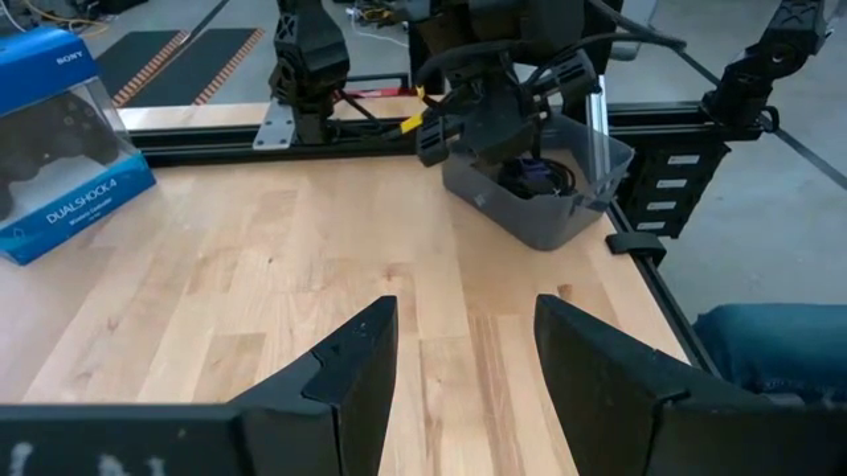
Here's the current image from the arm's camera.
Q: How much left-right adjustment before the fingers are lined up with the grey bin seen at x=531, y=217? Report lengths in mm. Leave out the unit. Positive means right.
A: 96
Q: Need depth of the grey bin seen at x=531, y=217 from the camera. Report lengths in mm. Leave out the unit.
A: 440
